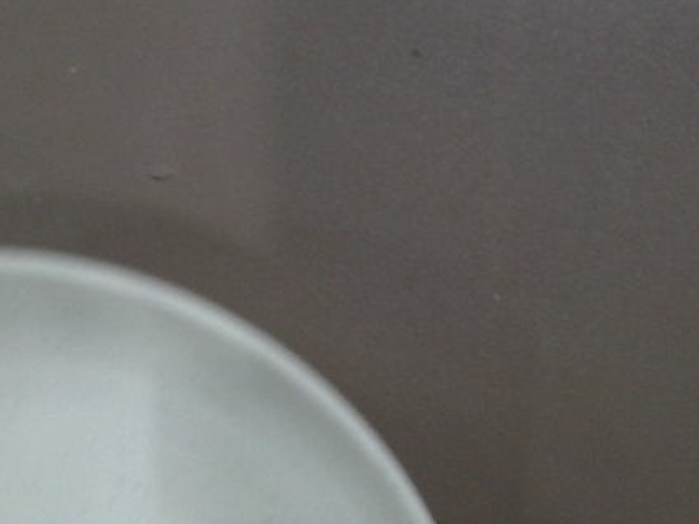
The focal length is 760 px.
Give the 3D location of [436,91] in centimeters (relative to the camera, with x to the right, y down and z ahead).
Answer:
(1.8, -3.6, 16.2)

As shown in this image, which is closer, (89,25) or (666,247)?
(666,247)

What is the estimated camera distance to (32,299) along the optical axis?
0.171 metres

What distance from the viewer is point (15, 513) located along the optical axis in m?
0.171

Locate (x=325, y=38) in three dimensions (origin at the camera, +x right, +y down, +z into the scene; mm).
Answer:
(-5, -47, 166)

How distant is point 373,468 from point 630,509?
56 millimetres

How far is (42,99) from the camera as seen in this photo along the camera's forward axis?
177mm

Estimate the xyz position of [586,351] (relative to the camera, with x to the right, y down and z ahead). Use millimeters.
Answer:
(50, 19, 157)

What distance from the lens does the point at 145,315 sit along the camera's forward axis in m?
0.169

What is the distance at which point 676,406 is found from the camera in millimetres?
154

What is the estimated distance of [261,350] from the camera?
0.547 ft

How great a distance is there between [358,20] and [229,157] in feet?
0.132

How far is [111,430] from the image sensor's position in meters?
0.169

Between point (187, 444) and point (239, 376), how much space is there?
0.062ft

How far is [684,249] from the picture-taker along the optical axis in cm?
15.3

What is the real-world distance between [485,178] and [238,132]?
0.179ft

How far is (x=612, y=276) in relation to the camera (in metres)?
0.156

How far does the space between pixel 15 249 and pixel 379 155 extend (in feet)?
0.281

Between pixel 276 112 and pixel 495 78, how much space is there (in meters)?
0.047
